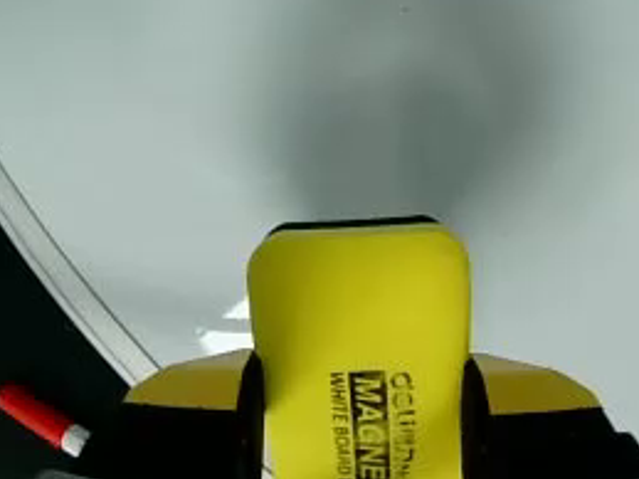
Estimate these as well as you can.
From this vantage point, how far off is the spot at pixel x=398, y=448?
0.101 m.
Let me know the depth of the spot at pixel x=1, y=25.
0.174 m.
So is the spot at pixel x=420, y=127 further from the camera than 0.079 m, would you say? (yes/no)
Yes.
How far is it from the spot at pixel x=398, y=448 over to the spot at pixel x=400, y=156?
0.106 m.
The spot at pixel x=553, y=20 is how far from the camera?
0.164 m.
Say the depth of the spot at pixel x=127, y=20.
0.172 m.
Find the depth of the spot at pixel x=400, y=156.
0.178 m.
